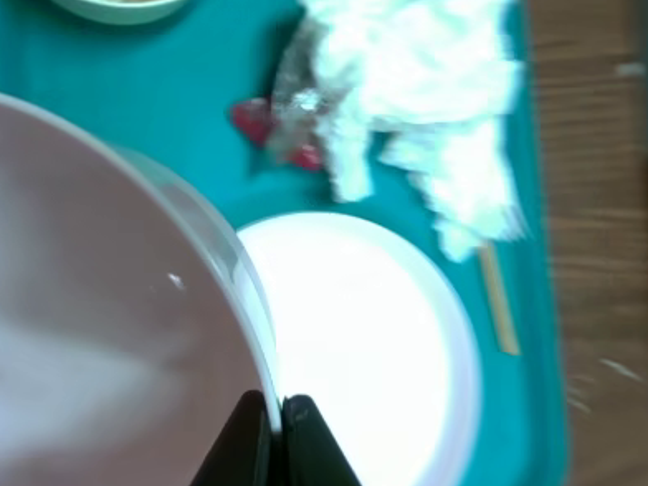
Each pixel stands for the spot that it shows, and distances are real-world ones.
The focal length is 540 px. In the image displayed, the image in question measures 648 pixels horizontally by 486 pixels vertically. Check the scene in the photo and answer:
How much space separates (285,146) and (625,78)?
28.5 centimetres

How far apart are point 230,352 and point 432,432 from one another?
0.22 meters

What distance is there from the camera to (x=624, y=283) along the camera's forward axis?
0.39m

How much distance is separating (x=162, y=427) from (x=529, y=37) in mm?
350

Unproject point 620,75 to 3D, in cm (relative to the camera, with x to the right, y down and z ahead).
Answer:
(21.2, -12.1, 40.0)

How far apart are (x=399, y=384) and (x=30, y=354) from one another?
221mm

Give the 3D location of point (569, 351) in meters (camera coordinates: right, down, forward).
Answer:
(0.160, 0.071, 0.368)

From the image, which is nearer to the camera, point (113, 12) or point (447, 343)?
point (113, 12)

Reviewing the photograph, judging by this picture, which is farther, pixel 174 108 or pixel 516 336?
pixel 516 336

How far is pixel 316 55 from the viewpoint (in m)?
0.24

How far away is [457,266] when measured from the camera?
1.094 feet

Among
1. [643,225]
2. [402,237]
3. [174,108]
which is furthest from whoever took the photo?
[643,225]

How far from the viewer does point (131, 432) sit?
0.435 ft

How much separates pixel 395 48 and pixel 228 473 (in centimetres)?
22.2

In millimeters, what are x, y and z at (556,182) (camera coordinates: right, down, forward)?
(154, -41, 371)

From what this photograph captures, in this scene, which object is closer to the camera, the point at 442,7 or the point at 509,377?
the point at 442,7

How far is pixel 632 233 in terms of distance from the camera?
0.40 meters

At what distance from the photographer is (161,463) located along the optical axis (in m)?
0.13

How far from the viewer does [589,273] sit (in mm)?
378

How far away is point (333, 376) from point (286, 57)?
0.17 metres

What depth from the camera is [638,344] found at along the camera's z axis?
392 millimetres

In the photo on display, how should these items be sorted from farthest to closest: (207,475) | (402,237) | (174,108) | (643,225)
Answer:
(643,225) → (402,237) → (174,108) → (207,475)

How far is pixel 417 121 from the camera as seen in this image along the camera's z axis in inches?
10.29
